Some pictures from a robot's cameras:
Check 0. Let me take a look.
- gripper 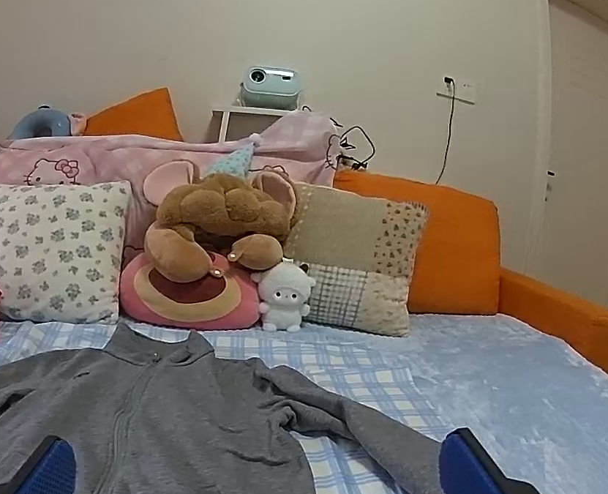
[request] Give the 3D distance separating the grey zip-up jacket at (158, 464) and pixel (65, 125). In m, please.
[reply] ~1.30 metres.
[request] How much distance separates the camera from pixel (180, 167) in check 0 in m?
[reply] ~1.10 metres.
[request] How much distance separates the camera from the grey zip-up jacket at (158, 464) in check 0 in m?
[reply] ~0.42 metres.
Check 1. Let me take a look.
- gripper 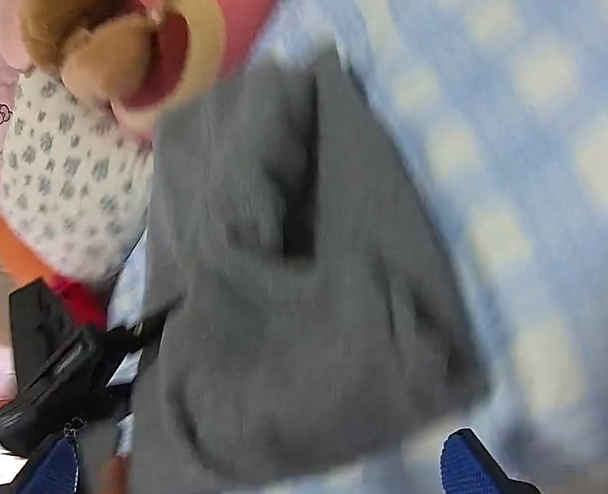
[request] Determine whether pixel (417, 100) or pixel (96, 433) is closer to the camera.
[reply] Pixel (417, 100).
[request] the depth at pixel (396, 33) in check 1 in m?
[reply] ~0.25 metres.
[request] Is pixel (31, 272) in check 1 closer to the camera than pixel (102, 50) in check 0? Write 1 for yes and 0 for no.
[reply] 1
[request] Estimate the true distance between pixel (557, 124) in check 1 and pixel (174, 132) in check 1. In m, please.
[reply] ~0.26 metres.
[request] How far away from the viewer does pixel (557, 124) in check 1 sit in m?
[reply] ~0.15 metres.
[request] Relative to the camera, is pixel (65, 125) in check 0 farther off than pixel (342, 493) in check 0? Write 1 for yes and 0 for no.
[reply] 1
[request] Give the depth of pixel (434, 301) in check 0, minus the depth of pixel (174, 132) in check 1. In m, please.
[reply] 0.98 metres.
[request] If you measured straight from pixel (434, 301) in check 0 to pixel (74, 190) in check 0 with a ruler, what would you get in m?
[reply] ~1.06 metres.
